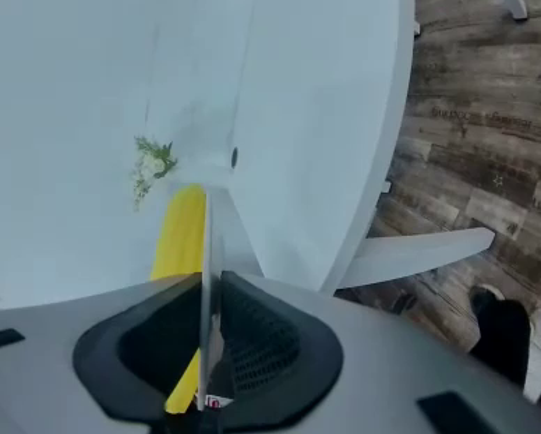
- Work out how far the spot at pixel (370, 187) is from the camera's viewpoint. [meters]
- Approximately 0.187m.
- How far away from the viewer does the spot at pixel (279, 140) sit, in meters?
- 0.345m or so.
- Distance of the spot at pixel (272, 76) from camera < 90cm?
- yes
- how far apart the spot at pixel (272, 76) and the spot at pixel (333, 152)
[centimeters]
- Close to 27.2cm.
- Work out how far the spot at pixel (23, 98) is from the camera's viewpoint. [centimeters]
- It's 34.2cm away.
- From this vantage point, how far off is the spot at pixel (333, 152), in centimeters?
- Close to 22.3cm.
